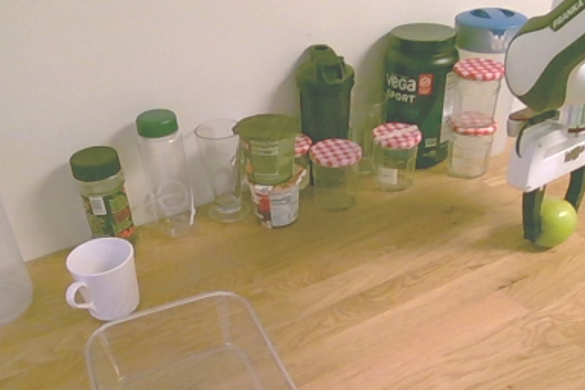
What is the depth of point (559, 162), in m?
0.785
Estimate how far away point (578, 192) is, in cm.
86.3
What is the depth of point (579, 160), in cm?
81.1
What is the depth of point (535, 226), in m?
0.833
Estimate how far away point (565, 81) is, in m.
0.609
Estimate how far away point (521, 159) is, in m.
0.754
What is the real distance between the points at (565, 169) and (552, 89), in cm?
21.6
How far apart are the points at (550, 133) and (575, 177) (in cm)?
14.1
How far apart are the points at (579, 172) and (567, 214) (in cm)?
6.9
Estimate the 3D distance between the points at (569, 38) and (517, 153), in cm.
19.6
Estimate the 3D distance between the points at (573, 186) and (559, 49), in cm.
33.1
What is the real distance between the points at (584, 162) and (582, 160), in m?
0.006
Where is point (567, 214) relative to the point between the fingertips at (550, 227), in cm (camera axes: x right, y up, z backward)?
3.1, 2.1, -1.5
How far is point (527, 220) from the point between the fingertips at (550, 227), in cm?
6.2
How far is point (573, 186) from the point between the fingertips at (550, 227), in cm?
6.6
